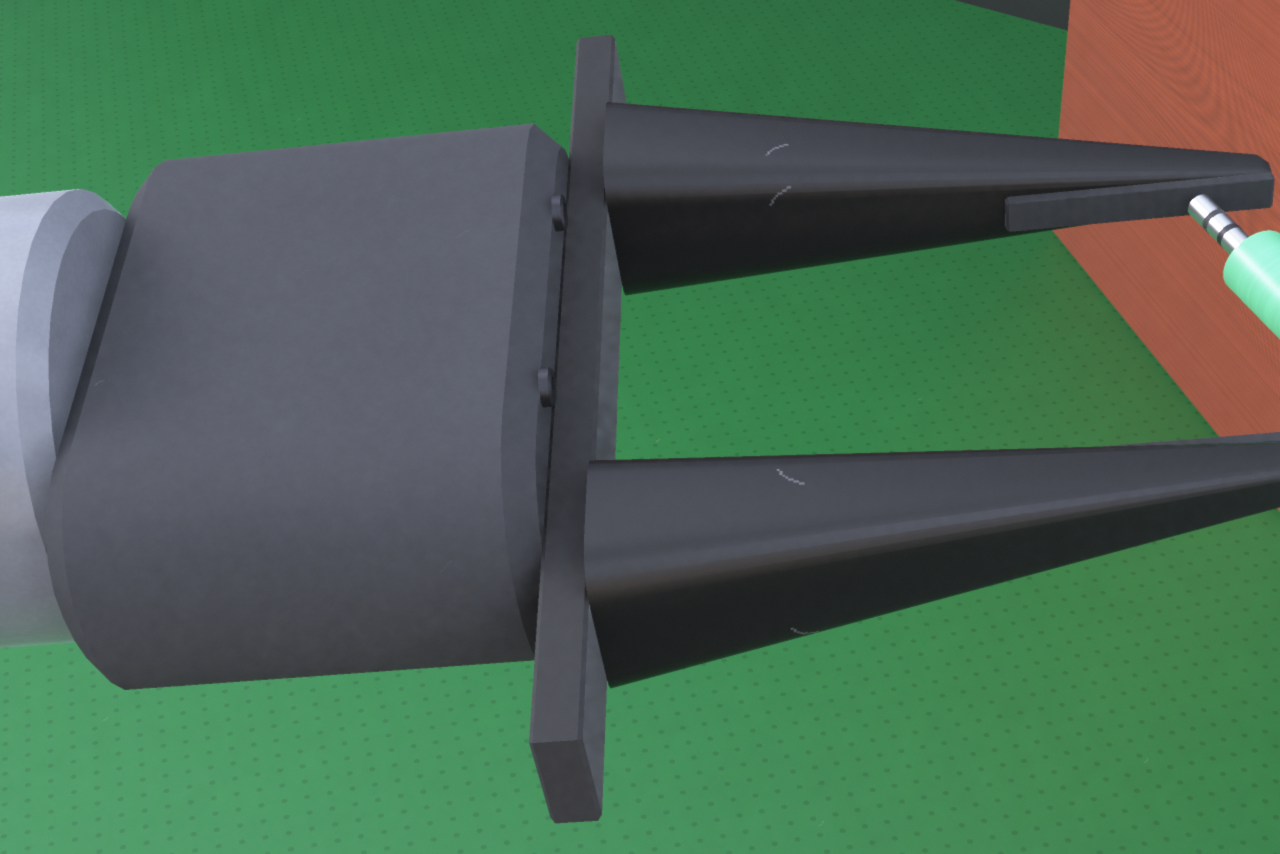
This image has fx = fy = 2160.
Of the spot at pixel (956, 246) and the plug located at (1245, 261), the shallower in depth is the plug located at (1245, 261).
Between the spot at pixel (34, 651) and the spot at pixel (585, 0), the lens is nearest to the spot at pixel (34, 651).
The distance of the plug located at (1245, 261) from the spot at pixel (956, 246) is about 208 cm.
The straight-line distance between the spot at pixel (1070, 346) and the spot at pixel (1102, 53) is 29 cm.
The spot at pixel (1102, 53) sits 215 cm from the camera.
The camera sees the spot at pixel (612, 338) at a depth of 29 cm.
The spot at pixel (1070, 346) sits 216 cm from the camera.
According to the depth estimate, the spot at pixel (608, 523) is 25 cm from the camera.
